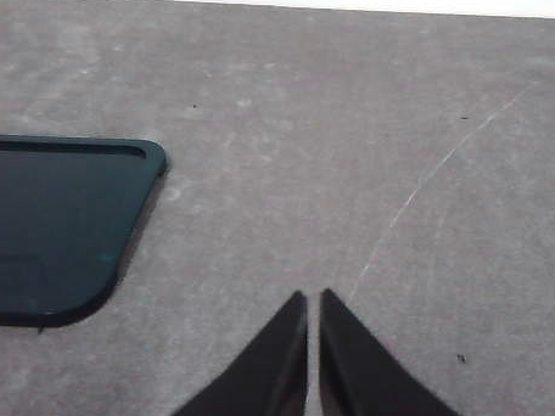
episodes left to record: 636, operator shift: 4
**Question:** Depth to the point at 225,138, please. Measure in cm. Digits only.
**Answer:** 41

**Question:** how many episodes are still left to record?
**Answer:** there are 636 episodes left to record.

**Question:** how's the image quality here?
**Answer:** a bit soft and grainy

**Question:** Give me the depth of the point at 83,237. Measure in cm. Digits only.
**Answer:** 31

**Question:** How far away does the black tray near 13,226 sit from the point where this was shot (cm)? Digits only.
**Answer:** 32

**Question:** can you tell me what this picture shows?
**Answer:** a dark gripper points over a scuffed grey surface with a thin pale line running across it, and part of a dark tray-like object sits at the left edge.

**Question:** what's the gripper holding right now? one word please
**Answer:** nothing

